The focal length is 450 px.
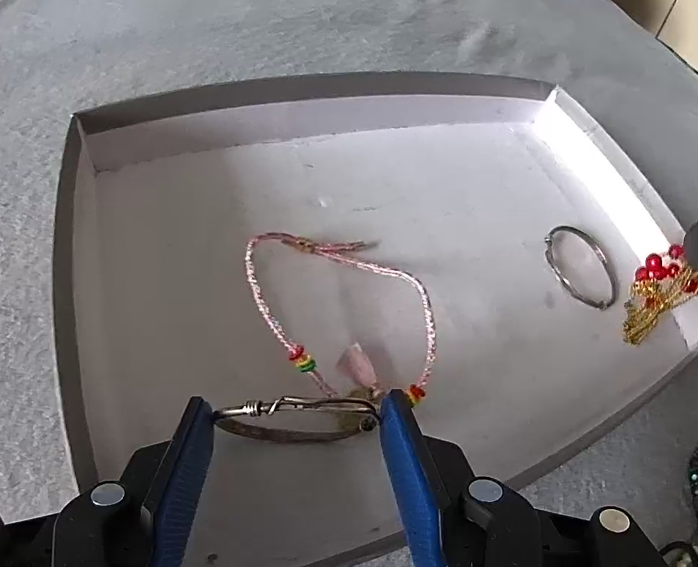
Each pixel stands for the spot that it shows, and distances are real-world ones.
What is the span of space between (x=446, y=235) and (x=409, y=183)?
3.5cm

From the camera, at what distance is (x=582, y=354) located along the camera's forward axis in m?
0.187

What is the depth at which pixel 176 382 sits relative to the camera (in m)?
0.142

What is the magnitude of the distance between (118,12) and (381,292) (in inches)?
12.73

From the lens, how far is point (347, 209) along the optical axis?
20.4 centimetres

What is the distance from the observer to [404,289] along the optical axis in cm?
18.6

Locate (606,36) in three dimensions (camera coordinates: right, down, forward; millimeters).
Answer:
(426, -396, 562)

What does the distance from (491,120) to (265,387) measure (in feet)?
0.728

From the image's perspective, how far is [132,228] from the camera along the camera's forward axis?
0.567 feet

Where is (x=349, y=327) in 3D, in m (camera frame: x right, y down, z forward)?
(0.000, 0.017, 0.170)

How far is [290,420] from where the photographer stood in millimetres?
145

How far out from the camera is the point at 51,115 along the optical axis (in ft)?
0.679

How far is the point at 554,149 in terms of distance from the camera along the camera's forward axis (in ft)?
0.907

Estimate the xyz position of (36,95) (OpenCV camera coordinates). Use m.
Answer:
(-0.191, -0.121, 0.215)

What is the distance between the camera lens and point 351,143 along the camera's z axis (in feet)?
0.758

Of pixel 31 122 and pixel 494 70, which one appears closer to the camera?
pixel 31 122

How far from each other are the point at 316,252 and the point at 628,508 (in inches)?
6.99

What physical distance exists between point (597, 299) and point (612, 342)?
2.5cm

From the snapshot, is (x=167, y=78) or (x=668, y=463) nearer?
(x=668, y=463)

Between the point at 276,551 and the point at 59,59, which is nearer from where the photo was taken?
the point at 276,551

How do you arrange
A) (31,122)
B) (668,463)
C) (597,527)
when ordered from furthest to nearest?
1. (31,122)
2. (668,463)
3. (597,527)

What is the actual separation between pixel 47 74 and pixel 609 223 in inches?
14.82

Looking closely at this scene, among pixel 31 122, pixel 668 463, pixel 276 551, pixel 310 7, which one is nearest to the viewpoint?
pixel 276 551
